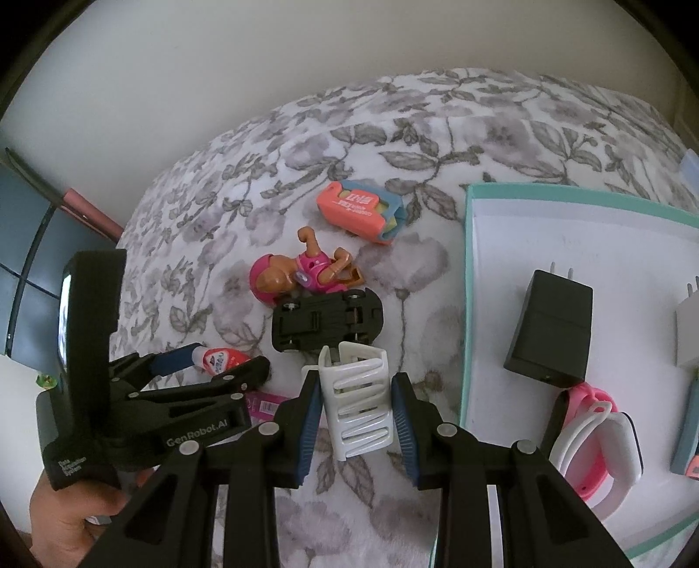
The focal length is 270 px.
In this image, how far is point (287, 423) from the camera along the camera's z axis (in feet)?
0.269

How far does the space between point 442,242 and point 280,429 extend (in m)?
0.153

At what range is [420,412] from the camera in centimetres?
8.6

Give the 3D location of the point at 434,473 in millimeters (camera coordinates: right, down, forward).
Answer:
(22, 46, 62)

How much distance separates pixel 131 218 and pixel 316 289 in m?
0.805

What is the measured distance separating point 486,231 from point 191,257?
325 mm

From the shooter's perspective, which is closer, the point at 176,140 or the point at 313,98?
the point at 313,98

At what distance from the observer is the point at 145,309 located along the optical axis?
31.0cm

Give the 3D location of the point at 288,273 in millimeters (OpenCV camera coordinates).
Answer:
(-45, -24, 178)

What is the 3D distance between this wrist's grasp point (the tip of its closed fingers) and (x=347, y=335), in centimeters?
3.3

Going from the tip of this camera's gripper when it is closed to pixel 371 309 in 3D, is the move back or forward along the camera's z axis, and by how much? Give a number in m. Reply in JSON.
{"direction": "forward", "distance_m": 0.024}

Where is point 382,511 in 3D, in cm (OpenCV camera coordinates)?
(1.7, 12.1, 12.7)

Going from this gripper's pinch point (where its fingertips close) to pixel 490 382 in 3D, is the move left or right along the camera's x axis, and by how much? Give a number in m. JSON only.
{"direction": "right", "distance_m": 0.074}

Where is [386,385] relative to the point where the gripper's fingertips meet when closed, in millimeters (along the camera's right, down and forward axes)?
(12, -4, -20)

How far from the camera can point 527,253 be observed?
14.4 cm

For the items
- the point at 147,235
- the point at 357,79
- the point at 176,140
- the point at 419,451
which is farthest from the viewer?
the point at 176,140

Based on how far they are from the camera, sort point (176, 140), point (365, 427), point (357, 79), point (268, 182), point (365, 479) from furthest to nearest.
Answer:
1. point (176, 140)
2. point (357, 79)
3. point (268, 182)
4. point (365, 479)
5. point (365, 427)

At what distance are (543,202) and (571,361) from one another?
107mm

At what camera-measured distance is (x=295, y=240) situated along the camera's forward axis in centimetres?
22.6

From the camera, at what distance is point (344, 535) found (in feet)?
0.416

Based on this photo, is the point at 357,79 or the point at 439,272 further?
the point at 357,79

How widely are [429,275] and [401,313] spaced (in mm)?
31

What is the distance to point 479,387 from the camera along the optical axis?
0.433ft

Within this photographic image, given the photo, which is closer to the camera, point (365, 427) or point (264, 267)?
point (365, 427)

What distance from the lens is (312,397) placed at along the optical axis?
95 millimetres

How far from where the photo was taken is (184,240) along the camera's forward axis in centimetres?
30.8

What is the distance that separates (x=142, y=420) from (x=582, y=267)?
0.258 m
